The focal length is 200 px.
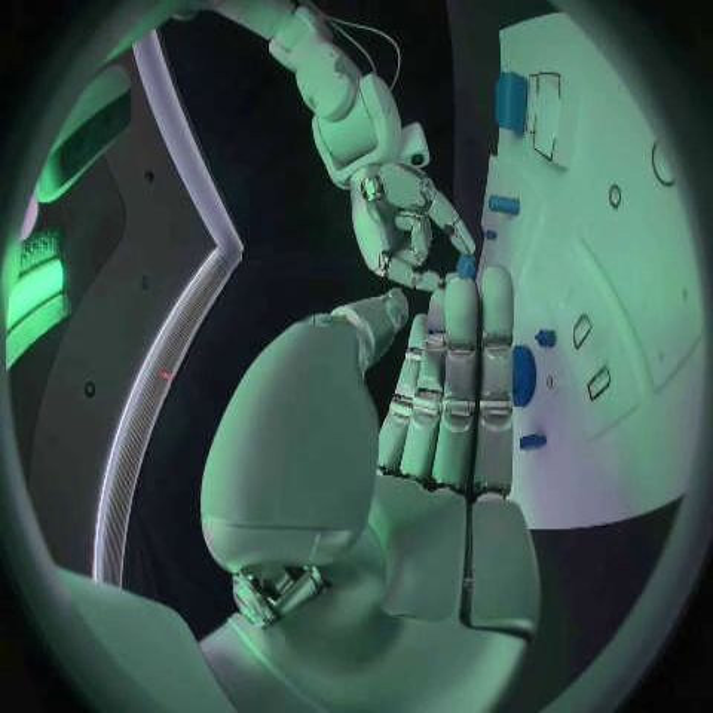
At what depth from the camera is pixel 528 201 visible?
0.166 meters

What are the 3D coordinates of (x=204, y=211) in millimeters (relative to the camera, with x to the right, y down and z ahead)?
(-1389, -1030, 1281)

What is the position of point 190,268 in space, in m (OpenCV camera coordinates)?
(-1.359, -0.573, 1.206)

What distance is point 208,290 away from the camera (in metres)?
1.318

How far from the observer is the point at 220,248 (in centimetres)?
143.0

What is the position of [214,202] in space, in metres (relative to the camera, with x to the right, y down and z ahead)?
(-1.360, -1.145, 1.363)

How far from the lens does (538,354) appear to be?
18.3 cm

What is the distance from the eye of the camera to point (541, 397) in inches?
6.91

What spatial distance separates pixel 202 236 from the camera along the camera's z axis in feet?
4.253

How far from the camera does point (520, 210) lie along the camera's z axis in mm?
186

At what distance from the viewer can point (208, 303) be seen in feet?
4.316

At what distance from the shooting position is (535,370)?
18.9 cm
